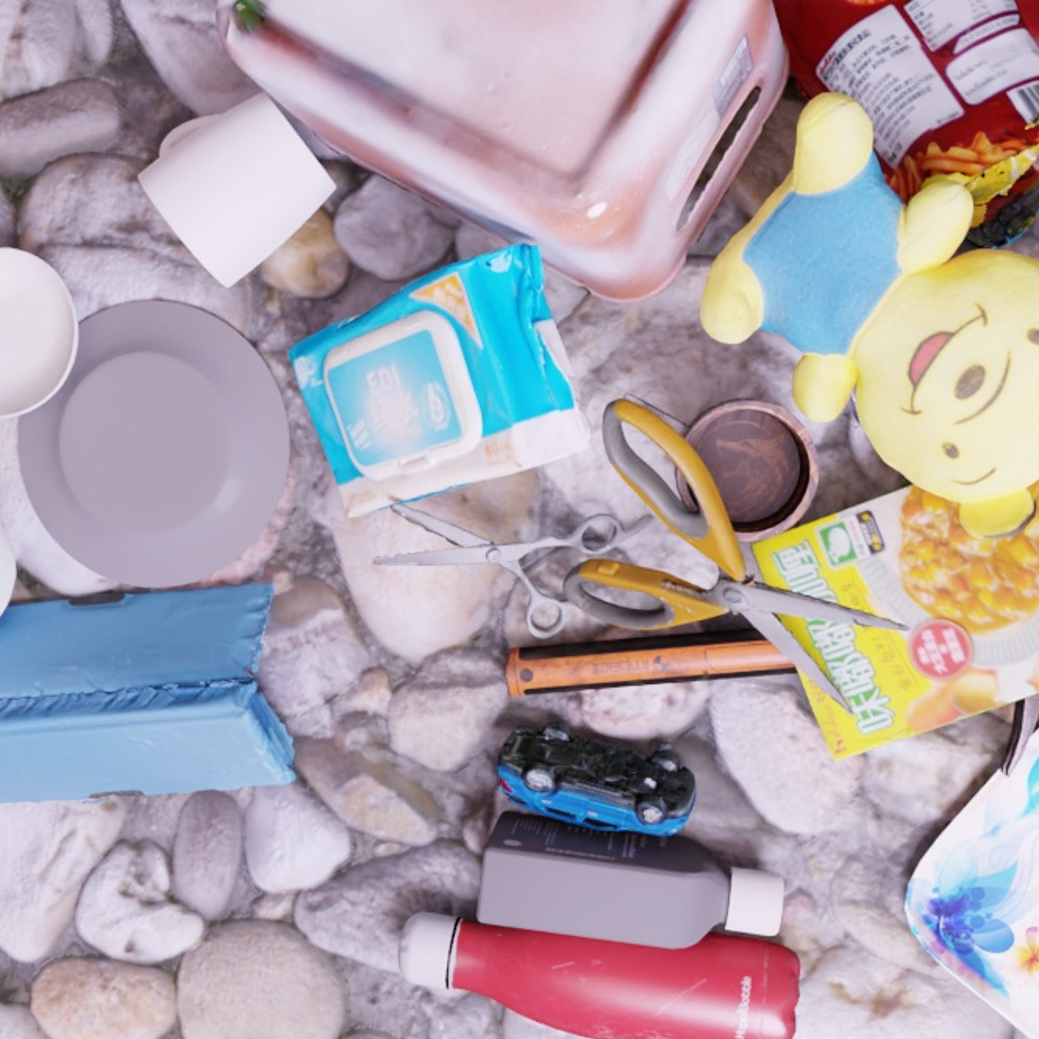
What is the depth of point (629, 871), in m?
0.82
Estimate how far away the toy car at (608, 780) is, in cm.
86.2
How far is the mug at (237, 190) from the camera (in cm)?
84.7
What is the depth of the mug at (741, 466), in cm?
80.3
